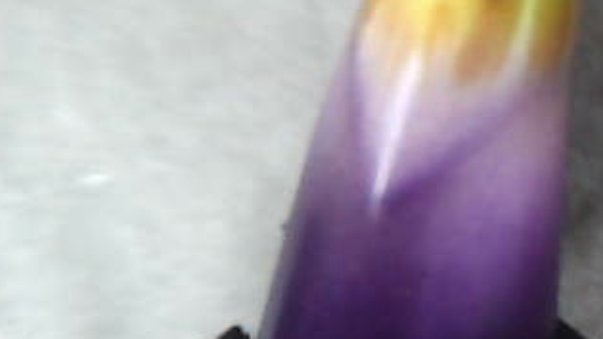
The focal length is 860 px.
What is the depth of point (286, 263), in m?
0.097
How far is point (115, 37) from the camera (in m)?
0.135
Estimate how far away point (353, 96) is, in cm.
9.3
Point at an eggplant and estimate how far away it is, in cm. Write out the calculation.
Position in the image: (435, 225)
Endpoints: (303, 176), (563, 198)
Size in the image = sqrt((563 - 303)^2 + (198 - 176)^2) = 261 px
Actual size ≈ 2.9 cm
Distance = focal length * actual size / size in the image = 860 * 2.9 / 261 = 9.6 cm
